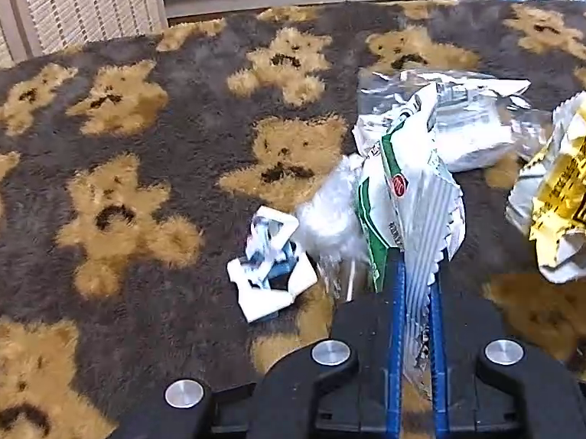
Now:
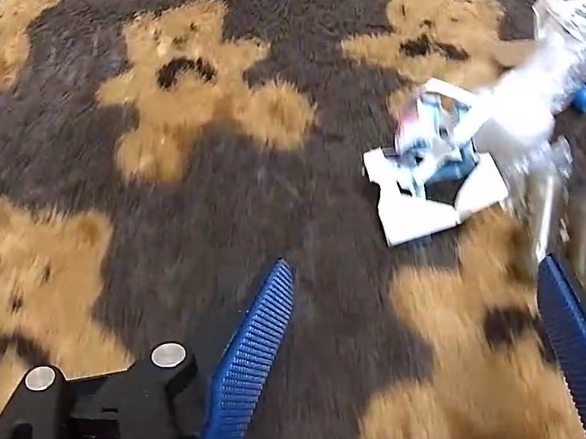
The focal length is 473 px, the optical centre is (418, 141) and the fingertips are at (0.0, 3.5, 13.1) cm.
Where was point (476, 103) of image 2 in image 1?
[287, 220]
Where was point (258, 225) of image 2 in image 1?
[167, 319]
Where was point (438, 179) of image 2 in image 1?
[275, 274]
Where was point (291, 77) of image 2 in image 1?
[184, 212]
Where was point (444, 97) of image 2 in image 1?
[268, 219]
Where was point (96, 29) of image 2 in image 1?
[48, 186]
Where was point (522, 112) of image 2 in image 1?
[328, 219]
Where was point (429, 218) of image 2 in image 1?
[274, 301]
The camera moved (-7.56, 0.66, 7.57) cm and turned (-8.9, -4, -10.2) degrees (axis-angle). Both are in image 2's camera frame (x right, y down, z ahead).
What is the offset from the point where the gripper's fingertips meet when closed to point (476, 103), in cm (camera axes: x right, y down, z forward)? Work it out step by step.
Match in image 1: (287, 220)
Lens distortion: small
Corrected for the turn = (287, 220) rotated by (8.9, 4, 10.2) degrees = (318, 125)
Parallax in x = 318 − 476 = -158 px
Pixels from centre = 318 − 418 = -100 px
Depth = (focal length × move right − pixels from centre × move ahead) ÷ parallax = (473 × (-7.56) − (-100) × 7.57) ÷ (-158) = (-3575.88 − (-757)) ÷ (-158) = -2818.88 ÷ (-158) = 17.8 cm
Right of the camera = (x − centre x) × depth ÷ focal length = (476 − 418) × 17.8 ÷ 473 = 2.2 cm
Down from the camera = (y − centre y) × depth ÷ focal length = (103 − 141) × 17.8 ÷ 473 = -1.4 cm
Offset = (right, down, depth) − fingertips = (2.2, -1.4, 17.8) − (0.0, 3.5, 13.1) = (2.2, -4.9, 4.7) cm
Between the fingers? no
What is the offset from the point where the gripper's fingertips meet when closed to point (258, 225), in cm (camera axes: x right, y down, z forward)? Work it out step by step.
Match in image 1: (167, 319)
Lens distortion: too large to triangulate
Depth by eye ≈ 16.7 cm
Right of the camera ≈ -6.0 cm
Down from the camera ≈ 3.1 cm
Offset = (right, down, depth) − fingertips = (-6.0, 3.1, 16.7) − (0.0, 3.5, 13.1) = (-6.0, -0.4, 3.6) cm
Between the fingers? no
